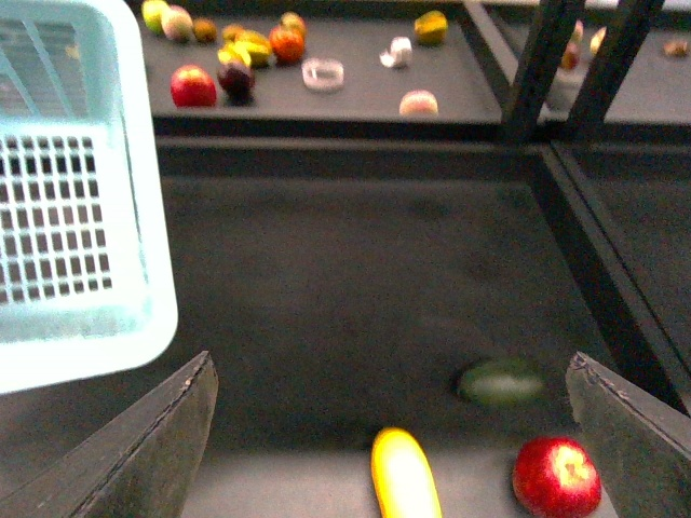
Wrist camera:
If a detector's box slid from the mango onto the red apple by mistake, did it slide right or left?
right

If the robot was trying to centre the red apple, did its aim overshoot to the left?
yes

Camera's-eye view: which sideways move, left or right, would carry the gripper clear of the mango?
left

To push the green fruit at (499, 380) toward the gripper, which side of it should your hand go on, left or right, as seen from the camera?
right

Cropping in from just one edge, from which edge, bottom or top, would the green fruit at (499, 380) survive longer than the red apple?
bottom

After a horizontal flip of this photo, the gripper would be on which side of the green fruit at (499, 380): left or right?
right

